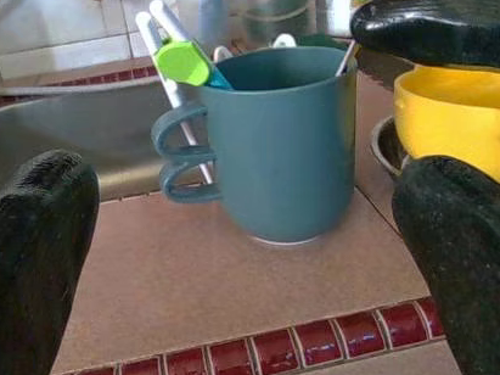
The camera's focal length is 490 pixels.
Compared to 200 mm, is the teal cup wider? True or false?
false
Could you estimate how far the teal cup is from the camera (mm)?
240 mm
